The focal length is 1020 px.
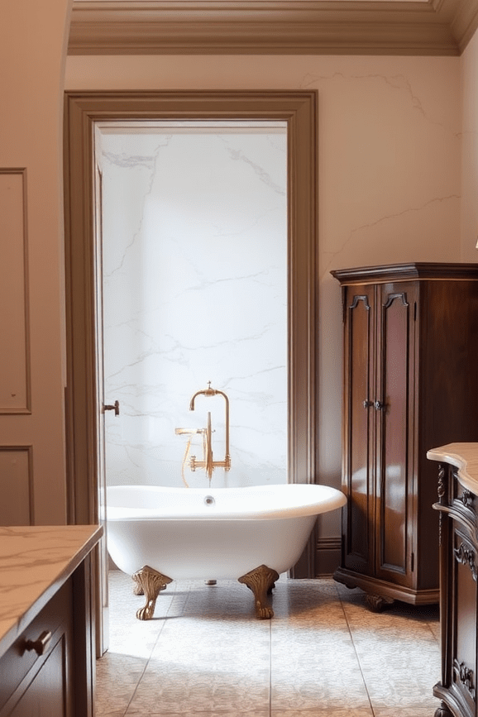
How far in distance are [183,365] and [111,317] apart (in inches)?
20.6

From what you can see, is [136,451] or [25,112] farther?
[136,451]

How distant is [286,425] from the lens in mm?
6216

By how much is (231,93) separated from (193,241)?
124 cm

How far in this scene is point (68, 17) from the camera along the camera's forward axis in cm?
287

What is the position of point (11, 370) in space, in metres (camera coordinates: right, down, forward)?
(-0.63, 0.04, 2.87)

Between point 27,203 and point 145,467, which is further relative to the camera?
point 145,467

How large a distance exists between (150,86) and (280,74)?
67cm

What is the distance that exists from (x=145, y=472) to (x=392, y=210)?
2.27 metres

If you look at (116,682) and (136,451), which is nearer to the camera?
(116,682)

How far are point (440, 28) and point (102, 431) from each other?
2753 mm

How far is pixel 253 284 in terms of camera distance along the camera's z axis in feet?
20.9

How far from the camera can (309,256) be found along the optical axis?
17.6 ft

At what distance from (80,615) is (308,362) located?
133 inches

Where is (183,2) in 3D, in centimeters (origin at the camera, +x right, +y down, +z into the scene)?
(-27, -173, 520)

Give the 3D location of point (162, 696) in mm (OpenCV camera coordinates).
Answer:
(-273, 1196, 3554)

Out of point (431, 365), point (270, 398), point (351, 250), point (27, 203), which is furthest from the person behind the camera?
point (270, 398)

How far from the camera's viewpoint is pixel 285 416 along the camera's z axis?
20.8 ft

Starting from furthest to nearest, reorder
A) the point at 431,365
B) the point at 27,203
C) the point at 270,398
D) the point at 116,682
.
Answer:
the point at 270,398 → the point at 431,365 → the point at 116,682 → the point at 27,203

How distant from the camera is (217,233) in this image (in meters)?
6.39

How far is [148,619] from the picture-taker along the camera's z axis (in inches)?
184

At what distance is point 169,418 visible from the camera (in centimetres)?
638

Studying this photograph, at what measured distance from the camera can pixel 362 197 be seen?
540 centimetres
